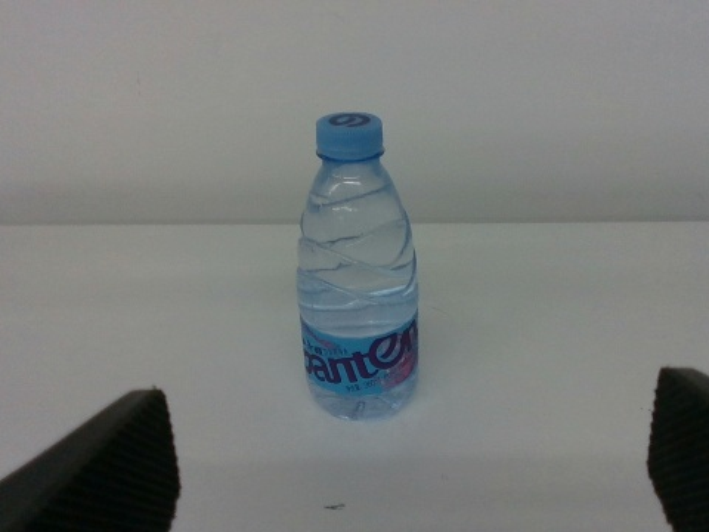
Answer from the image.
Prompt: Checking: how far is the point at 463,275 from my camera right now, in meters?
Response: 0.504

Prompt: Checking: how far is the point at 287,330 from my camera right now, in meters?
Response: 0.451

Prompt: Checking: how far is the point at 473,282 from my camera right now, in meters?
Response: 0.495

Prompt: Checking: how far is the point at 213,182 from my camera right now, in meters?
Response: 0.622

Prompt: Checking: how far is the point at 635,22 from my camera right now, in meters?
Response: 0.534

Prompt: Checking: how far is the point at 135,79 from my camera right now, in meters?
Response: 0.580

